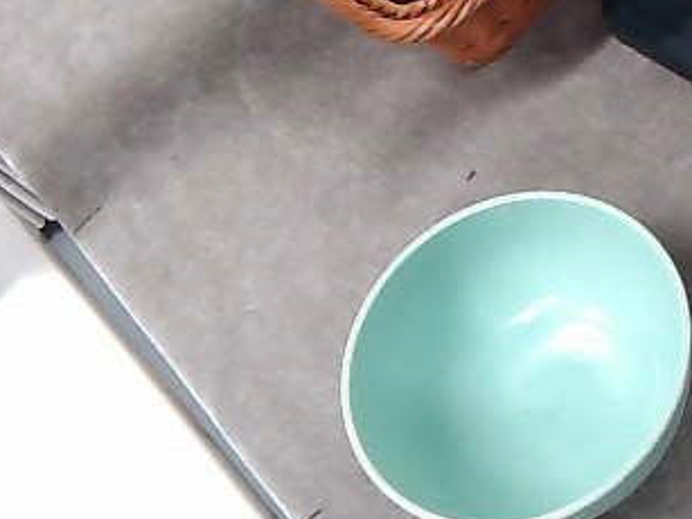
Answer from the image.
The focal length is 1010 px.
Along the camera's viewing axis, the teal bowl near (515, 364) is 372 mm out.
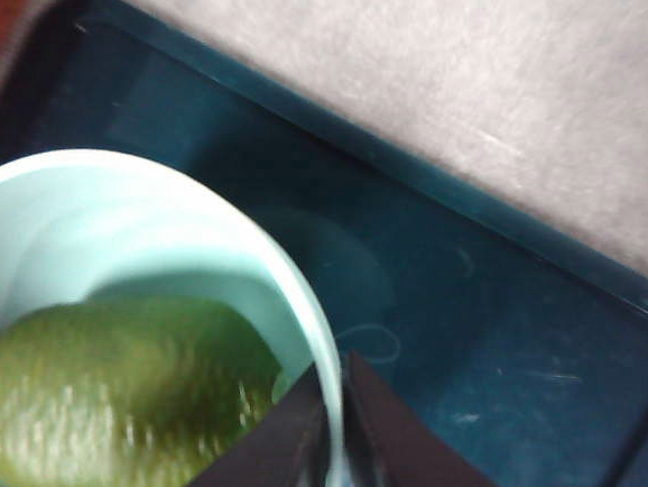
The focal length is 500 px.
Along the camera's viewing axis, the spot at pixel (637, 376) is 155 mm out.
